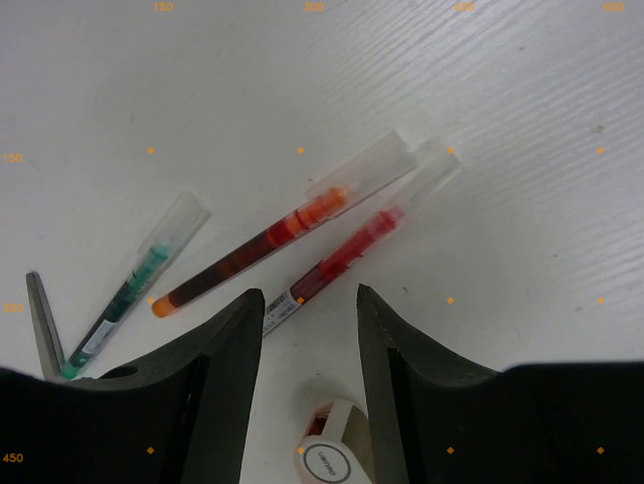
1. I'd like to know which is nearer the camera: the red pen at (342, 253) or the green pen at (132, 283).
the red pen
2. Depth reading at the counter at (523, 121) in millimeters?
It's roughly 136 mm from the lens.
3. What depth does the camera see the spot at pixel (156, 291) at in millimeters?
I'd estimate 198 mm.
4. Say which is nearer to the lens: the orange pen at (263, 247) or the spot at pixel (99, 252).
Should be the orange pen at (263, 247).
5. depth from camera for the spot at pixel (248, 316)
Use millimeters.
114 mm or so.
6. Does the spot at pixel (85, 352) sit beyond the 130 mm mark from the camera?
yes
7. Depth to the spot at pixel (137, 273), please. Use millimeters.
Approximately 194 mm.
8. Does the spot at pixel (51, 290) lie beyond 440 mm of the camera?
no
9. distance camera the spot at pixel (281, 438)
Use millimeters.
205 mm from the camera.
